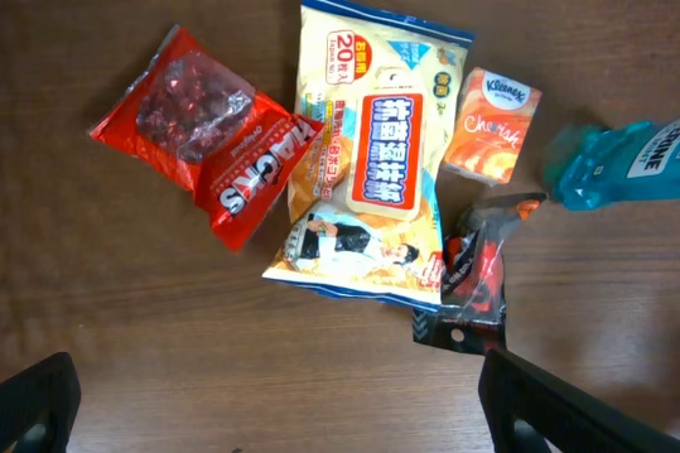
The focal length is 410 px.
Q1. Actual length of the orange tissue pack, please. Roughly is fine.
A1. Maybe 8 cm.

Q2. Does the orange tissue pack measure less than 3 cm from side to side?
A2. no

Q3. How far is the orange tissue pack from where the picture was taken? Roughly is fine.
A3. Maybe 30 cm.

